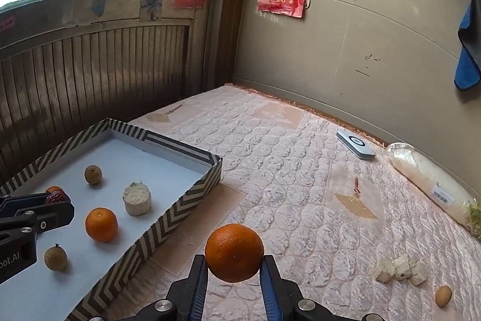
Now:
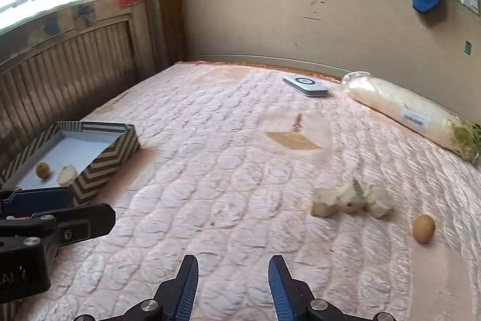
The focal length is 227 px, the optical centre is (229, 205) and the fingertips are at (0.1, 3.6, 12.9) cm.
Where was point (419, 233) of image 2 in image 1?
[440, 299]
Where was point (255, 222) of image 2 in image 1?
[339, 283]
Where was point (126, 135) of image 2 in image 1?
[215, 168]
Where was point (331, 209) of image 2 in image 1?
[391, 277]
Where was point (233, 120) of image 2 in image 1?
[305, 172]
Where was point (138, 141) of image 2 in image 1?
[220, 175]
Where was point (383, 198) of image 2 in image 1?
[422, 271]
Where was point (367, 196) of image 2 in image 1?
[412, 269]
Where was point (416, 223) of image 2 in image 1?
[439, 292]
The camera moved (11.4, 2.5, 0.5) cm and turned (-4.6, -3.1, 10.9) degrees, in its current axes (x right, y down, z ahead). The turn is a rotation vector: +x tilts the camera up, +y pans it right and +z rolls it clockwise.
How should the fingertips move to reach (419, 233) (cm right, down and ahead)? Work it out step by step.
In image 1: (440, 299)
Lens distortion: too large to triangulate
Depth by eye ≈ 16.1 cm
Right of the camera ≈ 18.4 cm
Down from the camera ≈ 2.7 cm
Offset = (right, down, depth) - fingertips = (18.4, 2.7, 16.1) - (0.1, 3.6, 12.9) = (18.3, -0.9, 3.2) cm
Between the fingers? no
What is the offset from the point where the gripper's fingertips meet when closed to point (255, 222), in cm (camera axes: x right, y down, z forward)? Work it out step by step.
In image 1: (339, 283)
Lens distortion: too large to triangulate
Depth by eye ≈ 19.6 cm
Right of the camera = (x - centre x) × depth / focal length = (255 - 229) × 19.6 / 227 = 2.2 cm
Down from the camera = (y - centre y) × depth / focal length = (222 - 205) × 19.6 / 227 = 1.5 cm
Offset = (right, down, depth) - fingertips = (2.2, 1.5, 19.6) - (0.1, 3.6, 12.9) = (2.1, -2.1, 6.7) cm
Between the fingers? no
